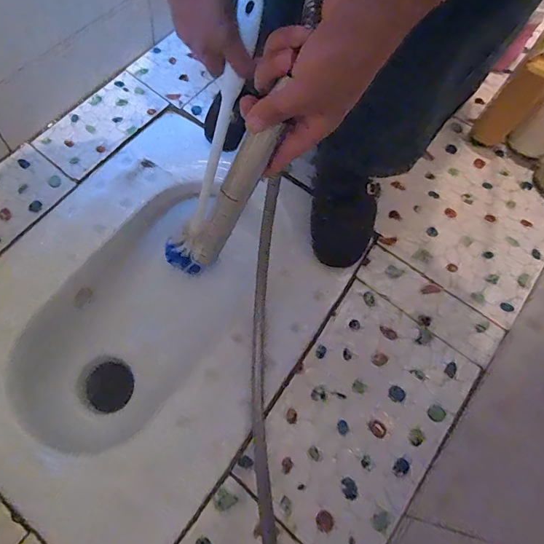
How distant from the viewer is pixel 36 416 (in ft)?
1.686

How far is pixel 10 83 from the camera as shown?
1.675 feet

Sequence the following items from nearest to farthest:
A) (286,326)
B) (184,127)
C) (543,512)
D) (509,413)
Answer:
(543,512) → (509,413) → (286,326) → (184,127)

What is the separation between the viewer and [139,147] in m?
0.645

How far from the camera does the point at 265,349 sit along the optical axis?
1.831 ft

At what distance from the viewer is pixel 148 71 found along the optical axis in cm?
69.7

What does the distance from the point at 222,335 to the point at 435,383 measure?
0.278 meters

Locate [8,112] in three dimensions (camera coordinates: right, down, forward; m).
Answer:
(-0.386, -0.233, 0.538)

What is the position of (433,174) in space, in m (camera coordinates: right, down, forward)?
(0.256, -0.162, 0.684)

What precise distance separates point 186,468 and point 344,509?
0.183 metres

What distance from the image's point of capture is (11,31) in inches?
18.31

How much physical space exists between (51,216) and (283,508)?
1.616 ft

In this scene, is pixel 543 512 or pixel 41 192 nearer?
pixel 543 512

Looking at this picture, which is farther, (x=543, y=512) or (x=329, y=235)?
(x=329, y=235)

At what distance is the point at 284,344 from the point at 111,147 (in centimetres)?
41.8

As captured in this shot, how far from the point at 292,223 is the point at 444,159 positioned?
29.5 centimetres

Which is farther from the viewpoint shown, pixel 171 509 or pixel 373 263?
pixel 373 263

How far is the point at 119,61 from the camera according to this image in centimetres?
66.1

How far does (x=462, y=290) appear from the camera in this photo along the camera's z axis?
623mm

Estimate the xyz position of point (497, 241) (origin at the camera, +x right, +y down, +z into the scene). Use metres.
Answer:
(0.328, -0.051, 0.653)

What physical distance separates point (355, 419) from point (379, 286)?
7.10 inches

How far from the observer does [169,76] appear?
69.8 centimetres

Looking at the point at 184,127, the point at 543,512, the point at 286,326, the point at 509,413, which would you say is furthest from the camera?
the point at 184,127
